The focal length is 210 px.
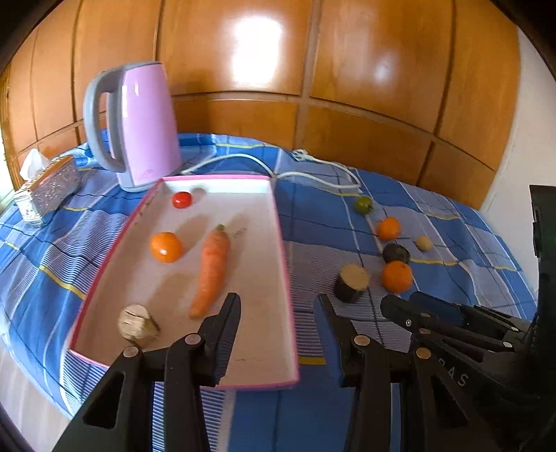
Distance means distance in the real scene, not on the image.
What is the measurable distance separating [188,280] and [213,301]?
42mm

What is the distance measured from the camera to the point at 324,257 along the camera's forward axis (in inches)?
10.17

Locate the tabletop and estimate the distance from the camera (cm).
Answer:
(313,223), 31.1 cm

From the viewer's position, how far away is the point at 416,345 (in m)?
0.072

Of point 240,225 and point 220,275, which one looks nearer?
point 220,275

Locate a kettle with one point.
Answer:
(139,125)

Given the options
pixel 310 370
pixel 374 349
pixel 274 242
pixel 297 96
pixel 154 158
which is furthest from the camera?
pixel 297 96

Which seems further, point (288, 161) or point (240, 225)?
point (288, 161)

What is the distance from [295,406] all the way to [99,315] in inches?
7.73

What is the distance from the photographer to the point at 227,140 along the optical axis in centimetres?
47.5

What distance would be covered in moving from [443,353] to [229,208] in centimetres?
29.9

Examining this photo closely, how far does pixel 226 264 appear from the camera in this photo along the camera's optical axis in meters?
0.226

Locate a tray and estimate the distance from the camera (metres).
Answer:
(278, 243), 0.218 metres

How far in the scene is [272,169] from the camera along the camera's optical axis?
43.5 cm

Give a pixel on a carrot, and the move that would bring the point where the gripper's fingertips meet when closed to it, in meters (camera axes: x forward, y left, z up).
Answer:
(212, 268), offset (0.062, 0.059, 0.010)

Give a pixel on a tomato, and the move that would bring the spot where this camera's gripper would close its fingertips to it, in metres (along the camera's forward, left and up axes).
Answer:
(181, 200), offset (0.154, 0.136, 0.095)

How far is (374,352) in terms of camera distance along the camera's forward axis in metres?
0.066

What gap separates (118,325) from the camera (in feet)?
0.425

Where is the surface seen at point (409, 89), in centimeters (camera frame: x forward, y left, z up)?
(35.7, -34.0, 38.8)

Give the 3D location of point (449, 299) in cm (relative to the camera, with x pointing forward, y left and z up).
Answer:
(21.7, -24.3, -8.1)

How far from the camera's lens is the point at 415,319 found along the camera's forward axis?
0.106m

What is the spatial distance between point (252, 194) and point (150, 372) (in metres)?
0.305
